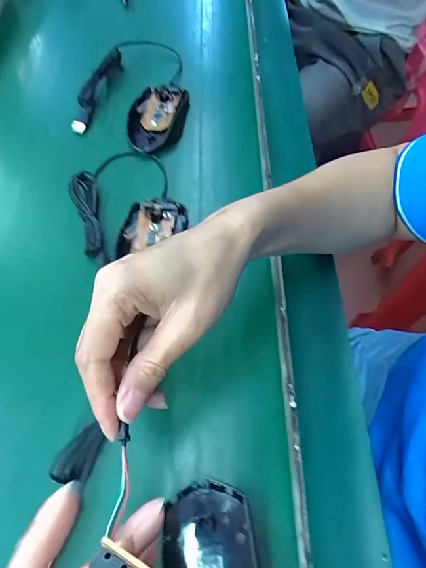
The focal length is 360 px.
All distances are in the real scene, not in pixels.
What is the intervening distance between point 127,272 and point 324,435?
22.4 cm

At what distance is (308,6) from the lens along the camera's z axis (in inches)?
32.30

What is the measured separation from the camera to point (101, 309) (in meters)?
0.182

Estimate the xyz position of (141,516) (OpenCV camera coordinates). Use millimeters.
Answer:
(-30, 96, 150)

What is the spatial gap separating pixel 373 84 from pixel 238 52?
379 millimetres

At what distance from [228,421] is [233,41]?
0.555m

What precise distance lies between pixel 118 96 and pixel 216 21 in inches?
9.76

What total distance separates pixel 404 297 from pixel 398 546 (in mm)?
639

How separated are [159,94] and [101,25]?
0.386 m

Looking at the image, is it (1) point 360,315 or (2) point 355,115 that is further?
(1) point 360,315

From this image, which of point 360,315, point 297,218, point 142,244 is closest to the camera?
point 297,218

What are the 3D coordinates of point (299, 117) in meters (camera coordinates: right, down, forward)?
(0.107, -0.206, 0.448)

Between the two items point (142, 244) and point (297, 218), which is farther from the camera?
point (142, 244)

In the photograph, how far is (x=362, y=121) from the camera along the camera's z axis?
82.0 centimetres

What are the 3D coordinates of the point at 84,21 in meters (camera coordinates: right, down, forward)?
(-0.252, -0.515, 0.714)

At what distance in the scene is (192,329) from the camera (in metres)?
0.194

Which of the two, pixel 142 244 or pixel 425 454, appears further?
pixel 142 244

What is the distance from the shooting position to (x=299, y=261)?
327mm

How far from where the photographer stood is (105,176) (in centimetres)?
42.0

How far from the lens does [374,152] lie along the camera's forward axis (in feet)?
1.039

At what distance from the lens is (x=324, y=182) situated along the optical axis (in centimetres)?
29.3

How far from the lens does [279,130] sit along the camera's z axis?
0.445 metres

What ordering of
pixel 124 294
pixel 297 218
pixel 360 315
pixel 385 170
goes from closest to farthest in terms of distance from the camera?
pixel 124 294, pixel 297 218, pixel 385 170, pixel 360 315
